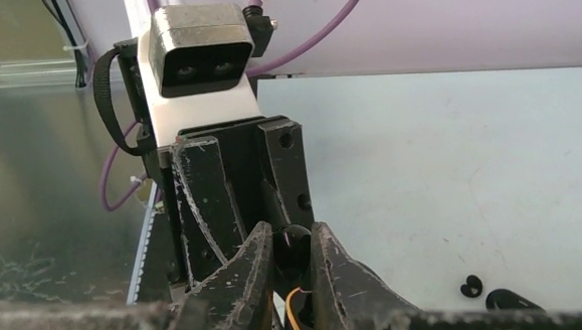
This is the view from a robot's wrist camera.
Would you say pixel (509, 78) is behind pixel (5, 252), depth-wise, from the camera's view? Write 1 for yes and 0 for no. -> 1
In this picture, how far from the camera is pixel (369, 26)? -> Roughly 79.3 centimeters.
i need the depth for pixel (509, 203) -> 58.0 centimeters from the camera.
